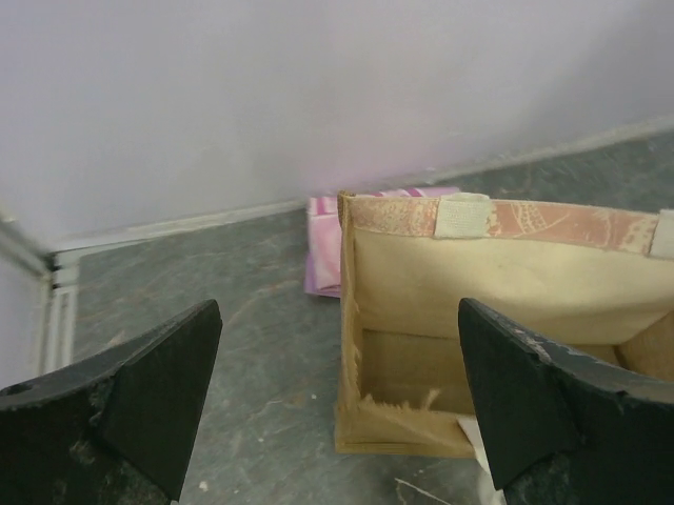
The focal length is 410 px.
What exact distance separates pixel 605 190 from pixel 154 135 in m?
0.62

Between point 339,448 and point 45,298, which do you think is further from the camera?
point 45,298

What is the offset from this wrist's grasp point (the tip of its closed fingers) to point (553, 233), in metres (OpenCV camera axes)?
(0.155, -0.033, 0.147)

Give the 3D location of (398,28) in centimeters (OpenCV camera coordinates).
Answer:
(5.6, -22.6, 41.3)

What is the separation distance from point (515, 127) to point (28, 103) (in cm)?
58.2

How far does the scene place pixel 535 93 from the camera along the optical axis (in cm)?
53.6

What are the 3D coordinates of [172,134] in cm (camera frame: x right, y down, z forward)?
(-19.2, -13.2, 45.8)

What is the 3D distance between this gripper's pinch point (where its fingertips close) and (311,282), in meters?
0.37

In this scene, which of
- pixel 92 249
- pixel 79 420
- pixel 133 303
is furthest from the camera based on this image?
pixel 92 249

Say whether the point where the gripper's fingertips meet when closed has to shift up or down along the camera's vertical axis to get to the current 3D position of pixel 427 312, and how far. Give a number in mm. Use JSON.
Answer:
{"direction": "down", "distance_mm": 41}

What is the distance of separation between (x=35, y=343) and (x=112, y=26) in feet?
1.32

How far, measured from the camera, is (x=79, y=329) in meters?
0.52

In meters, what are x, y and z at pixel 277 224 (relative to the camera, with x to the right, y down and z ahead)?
(-0.094, -0.039, 0.590)

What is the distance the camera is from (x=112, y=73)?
38.4 cm

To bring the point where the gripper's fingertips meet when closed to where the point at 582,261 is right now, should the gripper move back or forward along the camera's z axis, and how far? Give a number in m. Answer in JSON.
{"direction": "forward", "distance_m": 0.159}

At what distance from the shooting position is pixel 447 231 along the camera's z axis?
302 mm

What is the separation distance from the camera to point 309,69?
42.7 cm

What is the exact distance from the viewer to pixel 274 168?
538 mm

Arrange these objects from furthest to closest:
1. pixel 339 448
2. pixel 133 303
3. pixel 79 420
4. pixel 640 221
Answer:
pixel 133 303
pixel 339 448
pixel 640 221
pixel 79 420

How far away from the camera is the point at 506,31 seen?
44.8cm

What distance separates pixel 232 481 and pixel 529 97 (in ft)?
1.92

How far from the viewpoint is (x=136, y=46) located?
0.37m

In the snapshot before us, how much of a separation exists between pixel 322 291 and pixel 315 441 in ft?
0.56

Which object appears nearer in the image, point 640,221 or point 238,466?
point 640,221

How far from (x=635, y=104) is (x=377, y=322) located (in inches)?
21.21

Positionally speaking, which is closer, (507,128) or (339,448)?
(339,448)

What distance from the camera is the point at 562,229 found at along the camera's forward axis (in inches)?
11.59
